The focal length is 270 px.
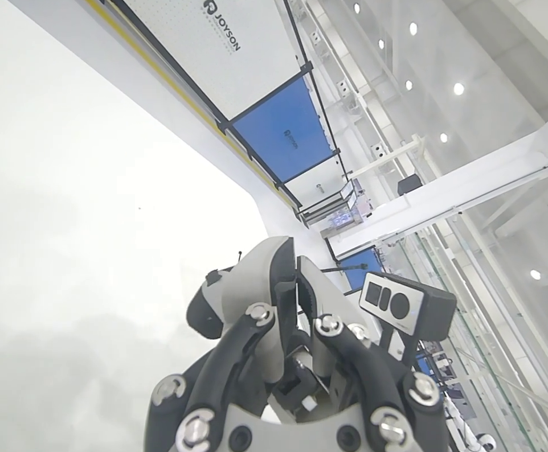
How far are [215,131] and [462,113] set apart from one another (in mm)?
3634

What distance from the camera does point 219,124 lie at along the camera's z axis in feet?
8.408

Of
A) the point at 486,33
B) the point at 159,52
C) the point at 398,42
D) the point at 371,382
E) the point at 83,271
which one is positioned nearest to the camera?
the point at 371,382

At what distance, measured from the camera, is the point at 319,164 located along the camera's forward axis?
3.530 meters

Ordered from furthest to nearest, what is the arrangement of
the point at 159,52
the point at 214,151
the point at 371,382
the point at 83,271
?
the point at 214,151 > the point at 159,52 > the point at 83,271 > the point at 371,382

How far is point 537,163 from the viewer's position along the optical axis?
8.030ft

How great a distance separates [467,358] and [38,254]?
20.224 feet

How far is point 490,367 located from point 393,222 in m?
3.447

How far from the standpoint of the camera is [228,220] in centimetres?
57.3

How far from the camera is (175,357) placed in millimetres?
280

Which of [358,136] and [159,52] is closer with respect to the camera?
[159,52]

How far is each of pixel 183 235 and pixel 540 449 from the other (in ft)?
21.288

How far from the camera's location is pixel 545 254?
3.273 metres

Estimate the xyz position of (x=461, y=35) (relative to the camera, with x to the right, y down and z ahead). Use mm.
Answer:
(2375, -2417, 3353)

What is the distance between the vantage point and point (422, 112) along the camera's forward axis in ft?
15.376

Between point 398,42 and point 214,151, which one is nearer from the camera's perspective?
point 214,151

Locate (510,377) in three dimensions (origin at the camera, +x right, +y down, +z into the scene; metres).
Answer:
(4.206, 2.656, 3.974)

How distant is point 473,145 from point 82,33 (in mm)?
4554

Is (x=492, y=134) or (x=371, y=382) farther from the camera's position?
(x=492, y=134)

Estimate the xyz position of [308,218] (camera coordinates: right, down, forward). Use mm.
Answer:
(581, -109, 4351)

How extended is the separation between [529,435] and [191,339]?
6.392 metres

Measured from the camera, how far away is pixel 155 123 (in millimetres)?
474

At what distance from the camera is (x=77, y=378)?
194mm
